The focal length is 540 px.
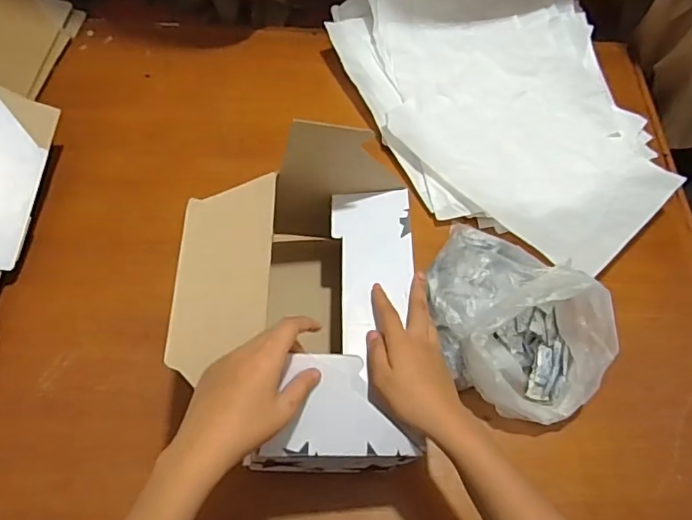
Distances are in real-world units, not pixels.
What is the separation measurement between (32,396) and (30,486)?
92 mm

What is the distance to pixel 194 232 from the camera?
1.553 ft

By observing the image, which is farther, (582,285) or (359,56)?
(359,56)

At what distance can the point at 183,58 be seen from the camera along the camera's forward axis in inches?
32.12

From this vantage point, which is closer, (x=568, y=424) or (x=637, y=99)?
(x=568, y=424)

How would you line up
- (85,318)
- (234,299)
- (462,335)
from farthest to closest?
1. (85,318)
2. (462,335)
3. (234,299)

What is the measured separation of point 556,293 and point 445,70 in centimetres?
42.1

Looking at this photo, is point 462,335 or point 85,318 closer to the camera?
point 462,335

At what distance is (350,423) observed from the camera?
450mm

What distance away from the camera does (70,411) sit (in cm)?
57.2

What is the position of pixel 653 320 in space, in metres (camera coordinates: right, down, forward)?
(0.376, 0.074, 0.656)

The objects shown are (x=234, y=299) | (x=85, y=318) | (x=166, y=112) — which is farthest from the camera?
(x=166, y=112)

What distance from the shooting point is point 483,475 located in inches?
15.92

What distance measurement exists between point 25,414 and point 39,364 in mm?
53

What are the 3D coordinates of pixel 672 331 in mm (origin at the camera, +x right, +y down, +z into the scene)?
(394, 87, 648)

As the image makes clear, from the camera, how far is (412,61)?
31.74 inches

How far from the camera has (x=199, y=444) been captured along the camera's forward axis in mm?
357

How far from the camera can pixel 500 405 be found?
554 mm

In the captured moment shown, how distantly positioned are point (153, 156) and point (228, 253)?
0.322m

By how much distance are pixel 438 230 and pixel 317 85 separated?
290 millimetres

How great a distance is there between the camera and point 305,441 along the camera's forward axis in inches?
17.51

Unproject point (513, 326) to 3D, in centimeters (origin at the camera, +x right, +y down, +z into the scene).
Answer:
(18.4, 7.2, 58.8)

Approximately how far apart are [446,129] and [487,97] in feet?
0.301
